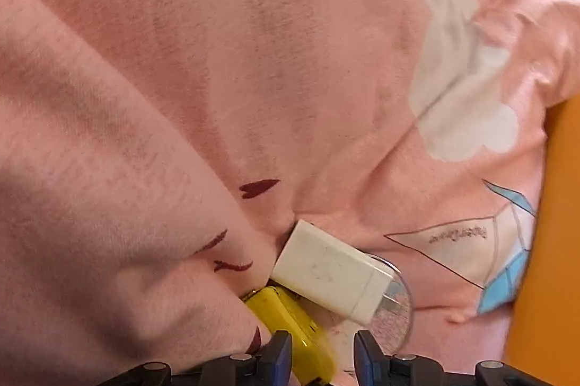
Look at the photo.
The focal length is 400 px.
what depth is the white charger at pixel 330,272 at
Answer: 0.193 metres
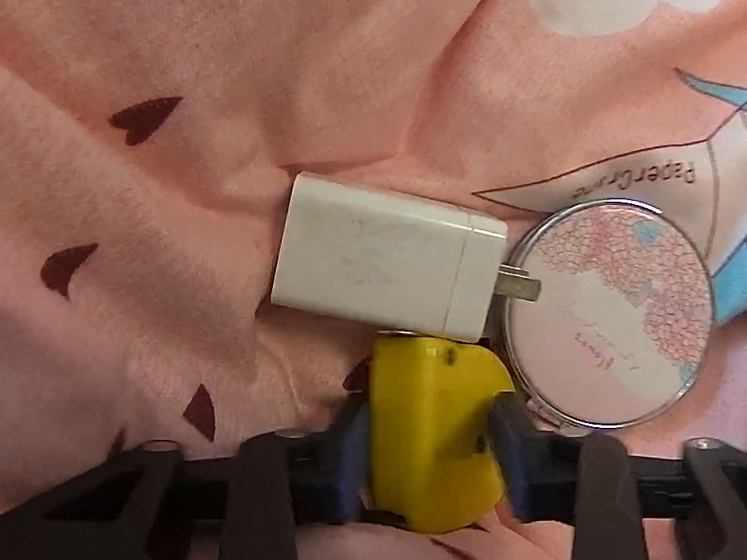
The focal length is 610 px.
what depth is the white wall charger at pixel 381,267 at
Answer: 0.149 metres
